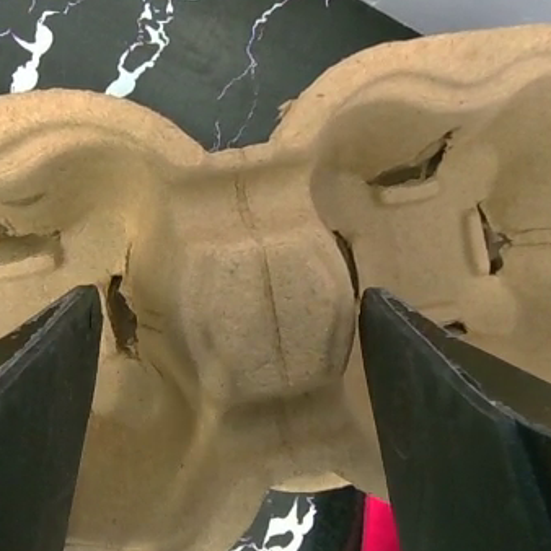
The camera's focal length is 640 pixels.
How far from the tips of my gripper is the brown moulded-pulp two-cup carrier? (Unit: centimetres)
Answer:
8.1 cm.
